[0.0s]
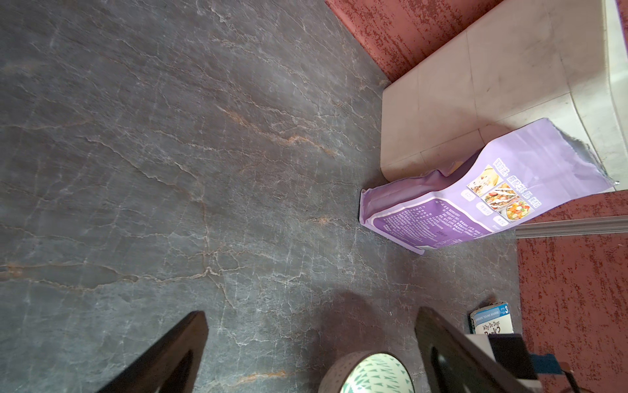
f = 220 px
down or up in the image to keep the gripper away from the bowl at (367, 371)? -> up
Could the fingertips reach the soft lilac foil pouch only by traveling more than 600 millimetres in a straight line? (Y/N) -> N
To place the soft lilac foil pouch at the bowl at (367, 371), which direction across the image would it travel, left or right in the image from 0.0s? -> left
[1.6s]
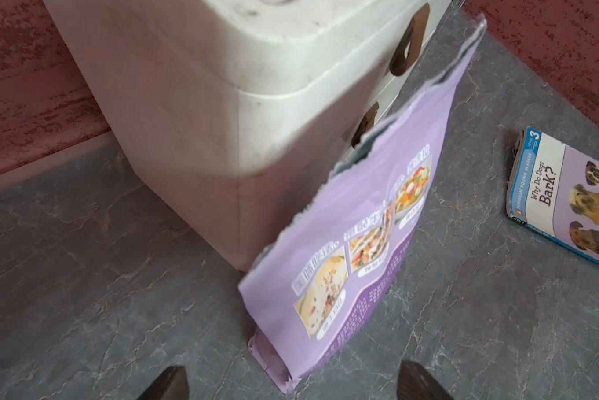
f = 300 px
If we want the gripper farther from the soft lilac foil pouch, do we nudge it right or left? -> left
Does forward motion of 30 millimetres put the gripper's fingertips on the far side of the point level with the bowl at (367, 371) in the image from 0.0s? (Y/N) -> N
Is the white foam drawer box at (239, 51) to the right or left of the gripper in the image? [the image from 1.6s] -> left
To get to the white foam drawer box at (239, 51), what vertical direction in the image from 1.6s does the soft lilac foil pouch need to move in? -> up
